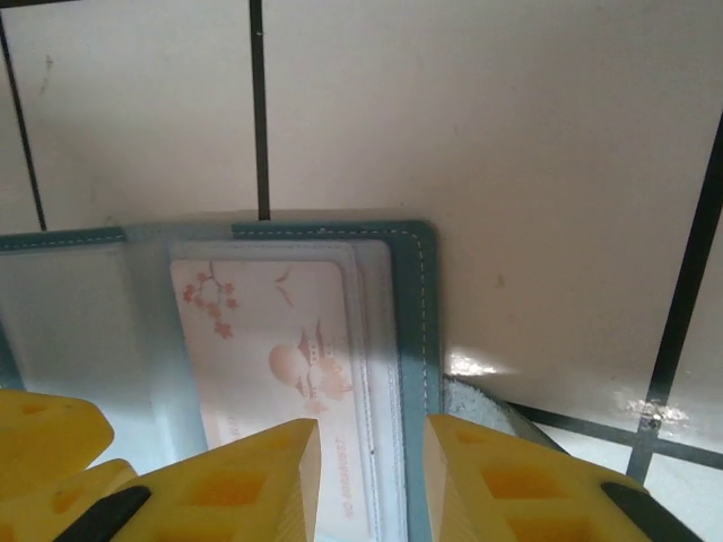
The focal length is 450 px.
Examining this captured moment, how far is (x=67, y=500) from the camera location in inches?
3.50

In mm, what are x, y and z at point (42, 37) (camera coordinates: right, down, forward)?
(-99, -74, 138)

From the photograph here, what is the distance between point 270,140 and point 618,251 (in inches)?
3.37

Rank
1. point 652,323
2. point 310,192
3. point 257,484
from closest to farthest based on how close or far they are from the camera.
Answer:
point 257,484 < point 652,323 < point 310,192

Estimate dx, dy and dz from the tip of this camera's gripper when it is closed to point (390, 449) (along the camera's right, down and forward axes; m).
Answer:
(0.006, 0.013, 0.029)

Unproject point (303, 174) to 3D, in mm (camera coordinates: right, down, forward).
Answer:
(-15, -26, 115)

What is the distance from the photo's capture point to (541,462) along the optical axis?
0.069 meters

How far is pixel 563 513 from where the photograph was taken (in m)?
0.056

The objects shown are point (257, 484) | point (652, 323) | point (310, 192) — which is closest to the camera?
point (257, 484)

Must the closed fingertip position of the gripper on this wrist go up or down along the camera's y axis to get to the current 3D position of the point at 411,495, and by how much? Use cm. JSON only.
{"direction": "down", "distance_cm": 2.7}

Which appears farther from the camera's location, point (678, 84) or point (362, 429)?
point (362, 429)

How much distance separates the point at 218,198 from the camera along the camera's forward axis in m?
0.128

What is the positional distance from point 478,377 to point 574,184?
0.166 ft

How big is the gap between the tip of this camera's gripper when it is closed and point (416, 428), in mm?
27

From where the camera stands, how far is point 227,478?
70mm

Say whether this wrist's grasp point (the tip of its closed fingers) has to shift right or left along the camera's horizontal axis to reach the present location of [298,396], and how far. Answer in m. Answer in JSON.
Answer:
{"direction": "left", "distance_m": 0.020}

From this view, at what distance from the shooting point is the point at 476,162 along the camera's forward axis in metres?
0.097

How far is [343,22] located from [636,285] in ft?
0.278

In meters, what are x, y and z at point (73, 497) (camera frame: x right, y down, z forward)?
(-0.058, 0.045, 0.090)

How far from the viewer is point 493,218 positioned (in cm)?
9.9

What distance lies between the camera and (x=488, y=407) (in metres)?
0.110

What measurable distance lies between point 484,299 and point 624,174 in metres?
0.039

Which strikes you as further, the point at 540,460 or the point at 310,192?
the point at 310,192

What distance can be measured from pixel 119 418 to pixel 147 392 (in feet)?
0.052

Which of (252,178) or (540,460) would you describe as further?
(252,178)

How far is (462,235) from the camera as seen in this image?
102mm

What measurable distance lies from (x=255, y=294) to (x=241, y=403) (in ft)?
0.119
